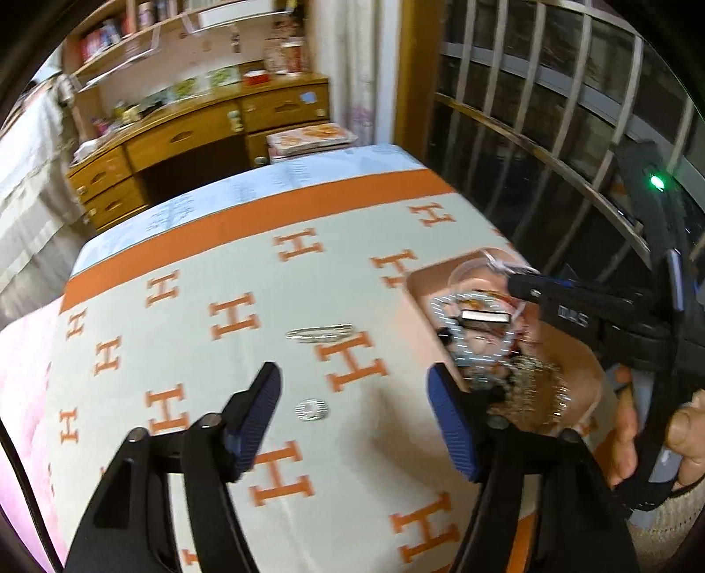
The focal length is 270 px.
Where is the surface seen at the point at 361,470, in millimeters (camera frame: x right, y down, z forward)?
(8, 122, 167)

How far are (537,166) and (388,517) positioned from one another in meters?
0.664

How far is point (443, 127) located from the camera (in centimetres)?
69.7

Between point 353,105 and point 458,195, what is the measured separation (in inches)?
31.70

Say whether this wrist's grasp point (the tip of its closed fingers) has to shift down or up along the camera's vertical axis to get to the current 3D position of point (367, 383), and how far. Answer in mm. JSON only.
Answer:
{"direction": "down", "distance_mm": 31}

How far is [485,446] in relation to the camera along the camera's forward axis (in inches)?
2.62

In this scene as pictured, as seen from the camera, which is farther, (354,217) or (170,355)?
(354,217)

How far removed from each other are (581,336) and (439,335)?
0.428ft

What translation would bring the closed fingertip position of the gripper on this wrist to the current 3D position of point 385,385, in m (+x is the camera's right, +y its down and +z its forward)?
(0.028, 0.033, 0.075)

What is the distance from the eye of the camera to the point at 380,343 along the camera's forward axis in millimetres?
227

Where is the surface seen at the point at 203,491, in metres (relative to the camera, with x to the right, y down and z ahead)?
(-0.035, 0.046, 0.045)

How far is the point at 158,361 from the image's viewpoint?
211mm

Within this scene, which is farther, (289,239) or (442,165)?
(442,165)

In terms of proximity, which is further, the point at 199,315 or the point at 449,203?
the point at 449,203

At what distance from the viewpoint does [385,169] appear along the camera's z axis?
40.3cm

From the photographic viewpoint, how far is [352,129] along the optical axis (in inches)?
37.88

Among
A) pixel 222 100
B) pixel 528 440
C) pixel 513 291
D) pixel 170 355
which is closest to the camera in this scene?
pixel 528 440

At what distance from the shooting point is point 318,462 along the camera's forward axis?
0.170 meters

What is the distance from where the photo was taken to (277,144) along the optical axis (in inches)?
27.96

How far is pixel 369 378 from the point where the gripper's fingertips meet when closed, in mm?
84

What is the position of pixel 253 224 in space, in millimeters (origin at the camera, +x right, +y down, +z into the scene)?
(-124, -96, 322)

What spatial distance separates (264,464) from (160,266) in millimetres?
271

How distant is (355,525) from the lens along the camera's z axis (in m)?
0.141

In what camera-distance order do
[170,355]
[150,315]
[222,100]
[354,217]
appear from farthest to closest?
[222,100] → [354,217] → [150,315] → [170,355]

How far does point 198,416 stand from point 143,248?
0.275m

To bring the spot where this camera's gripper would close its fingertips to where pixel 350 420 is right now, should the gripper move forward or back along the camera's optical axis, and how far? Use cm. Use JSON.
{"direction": "forward", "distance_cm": 5.9}

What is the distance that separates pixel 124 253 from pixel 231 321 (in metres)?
0.262
